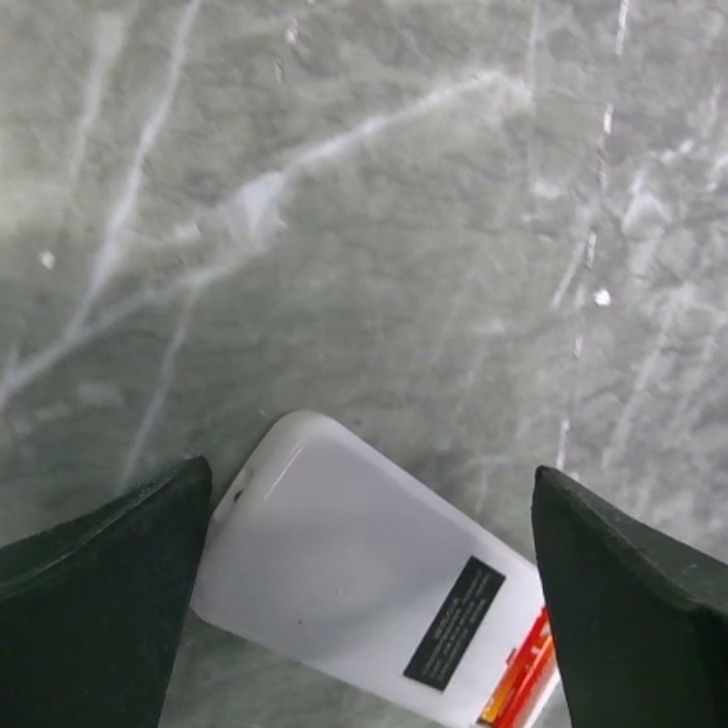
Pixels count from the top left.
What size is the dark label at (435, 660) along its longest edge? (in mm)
The estimate for the length of the dark label at (435, 660) is 37 millimeters.

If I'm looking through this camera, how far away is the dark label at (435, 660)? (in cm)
From the lens, the dark label at (435, 660) is about 17.9 centimeters away.

